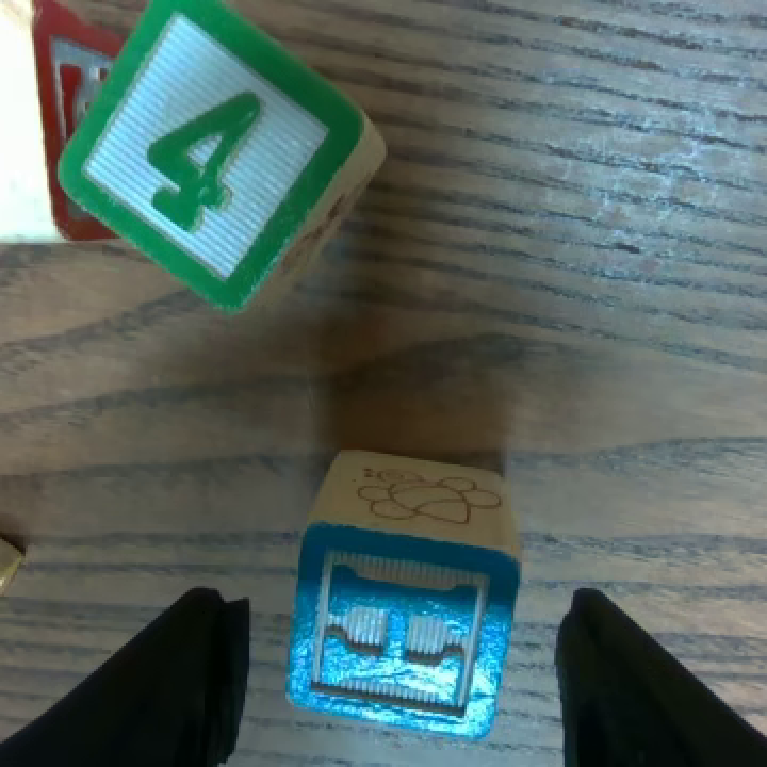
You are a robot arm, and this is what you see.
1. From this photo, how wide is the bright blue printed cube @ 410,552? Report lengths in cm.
The estimated width of the bright blue printed cube @ 410,552 is 2.9 cm.
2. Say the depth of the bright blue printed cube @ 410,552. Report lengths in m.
The camera is separated from the bright blue printed cube @ 410,552 by 0.091 m.
